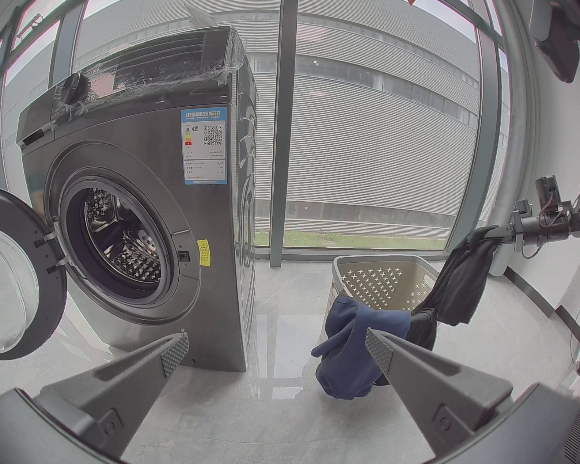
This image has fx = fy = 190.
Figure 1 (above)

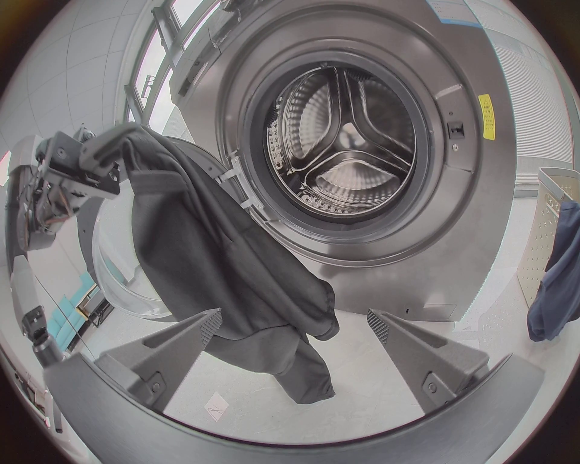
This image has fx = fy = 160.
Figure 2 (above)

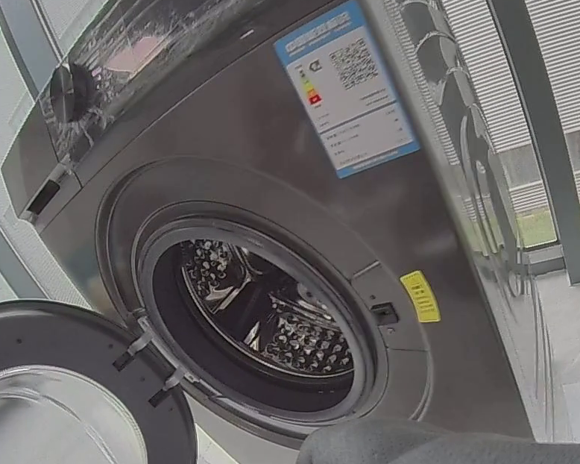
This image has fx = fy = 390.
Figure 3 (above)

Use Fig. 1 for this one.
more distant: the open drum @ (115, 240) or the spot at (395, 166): The spot at (395, 166).
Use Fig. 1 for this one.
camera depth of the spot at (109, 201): 52.3 cm.
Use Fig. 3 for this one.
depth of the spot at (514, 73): 71.0 cm.
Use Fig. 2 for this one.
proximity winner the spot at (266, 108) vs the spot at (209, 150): The spot at (266, 108).
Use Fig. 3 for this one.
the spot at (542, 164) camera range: 76.2 cm.
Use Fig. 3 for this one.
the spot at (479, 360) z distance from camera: 31.8 cm.
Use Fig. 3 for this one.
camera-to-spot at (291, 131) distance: 29.8 cm.
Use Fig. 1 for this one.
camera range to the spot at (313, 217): 117.6 cm.
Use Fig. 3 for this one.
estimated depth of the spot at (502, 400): 33.0 cm.
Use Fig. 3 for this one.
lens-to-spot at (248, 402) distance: 55.8 cm.
